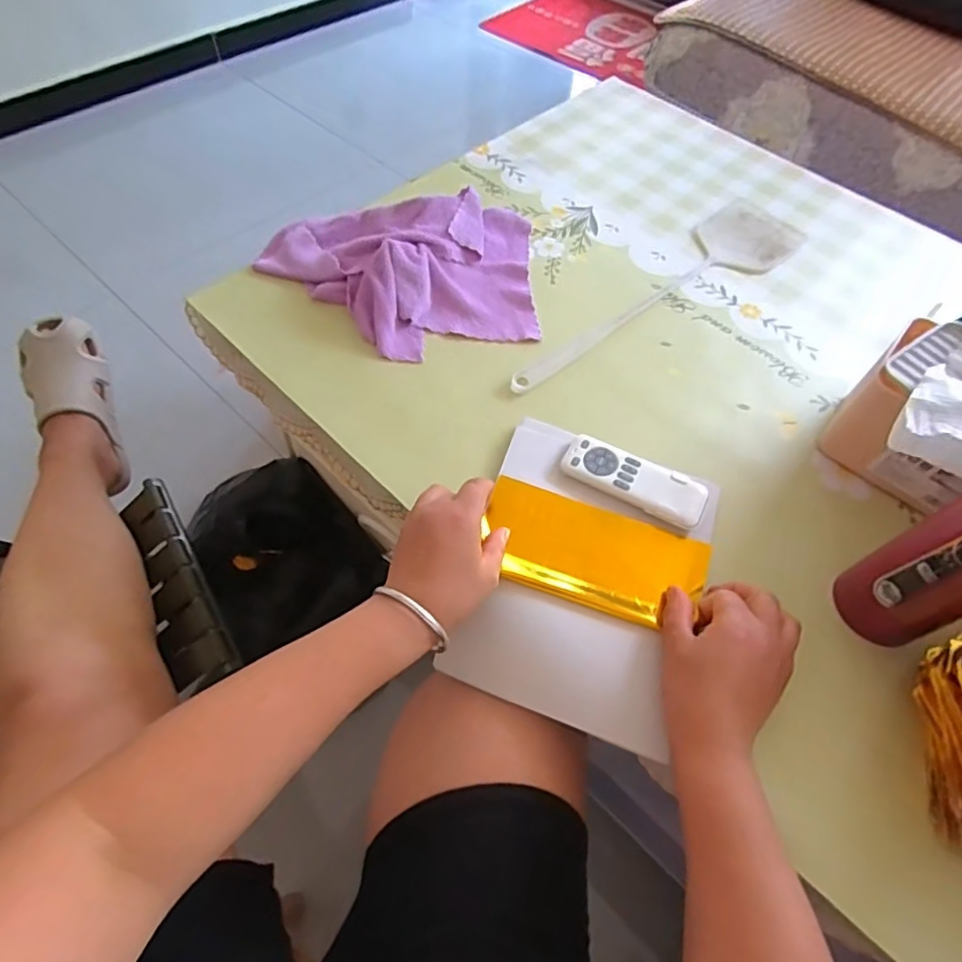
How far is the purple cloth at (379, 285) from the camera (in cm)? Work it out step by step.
Edge pixels: (254, 270), (527, 222)
True size ≈ 30.0 cm
Size in pixels = √((527 - 254)² + (270 - 222)²) = 277 px
Focal length ≈ 580 px
Distance = focal length × true size / size in pixels = 580 × 30.0 / 277 = 62.8 cm
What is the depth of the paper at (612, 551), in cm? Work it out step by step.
Edge pixels: (486, 512), (703, 587)
True size ≈ 19.1 cm
Size in pixels = √((703 - 486)² + (587 - 512)²) = 230 px
Distance = focal length × true size / size in pixels = 580 × 19.1 / 230 = 48.2 cm
